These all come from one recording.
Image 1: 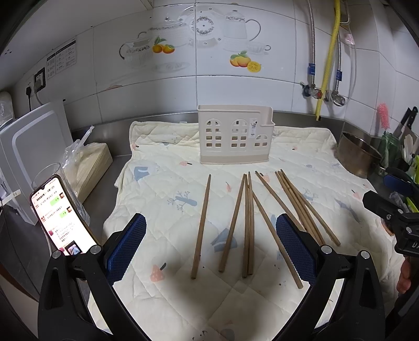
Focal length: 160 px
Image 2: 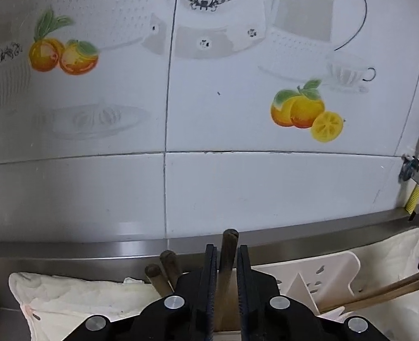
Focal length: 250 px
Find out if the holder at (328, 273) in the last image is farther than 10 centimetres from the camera yes
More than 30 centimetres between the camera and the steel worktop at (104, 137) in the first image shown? yes
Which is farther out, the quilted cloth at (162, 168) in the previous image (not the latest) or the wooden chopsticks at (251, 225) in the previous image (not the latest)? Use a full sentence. Checking the quilted cloth at (162, 168) in the previous image (not the latest) against the wooden chopsticks at (251, 225) in the previous image (not the latest), the farther from the camera turns out to be the quilted cloth.
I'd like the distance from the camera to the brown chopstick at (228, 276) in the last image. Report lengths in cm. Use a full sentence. The distance between the lens and the brown chopstick at (228, 276) in the last image is 11 centimetres.
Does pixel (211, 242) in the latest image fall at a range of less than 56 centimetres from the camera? yes
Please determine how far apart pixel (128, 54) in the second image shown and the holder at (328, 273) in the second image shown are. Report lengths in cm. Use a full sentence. The actual distance between pixel (128, 54) in the second image shown and the holder at (328, 273) in the second image shown is close to 30 centimetres.
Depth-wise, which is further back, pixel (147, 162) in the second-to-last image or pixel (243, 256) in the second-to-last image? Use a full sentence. Looking at pixel (147, 162) in the second-to-last image and pixel (243, 256) in the second-to-last image, the one further back is pixel (147, 162) in the second-to-last image.
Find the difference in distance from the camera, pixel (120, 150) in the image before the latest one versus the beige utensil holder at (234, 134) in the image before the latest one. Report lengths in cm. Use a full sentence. The front-to-back separation from the beige utensil holder at (234, 134) in the image before the latest one back to pixel (120, 150) in the image before the latest one is 10 centimetres.
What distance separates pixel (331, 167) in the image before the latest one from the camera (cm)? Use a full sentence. Looking through the camera, pixel (331, 167) in the image before the latest one is about 40 centimetres away.
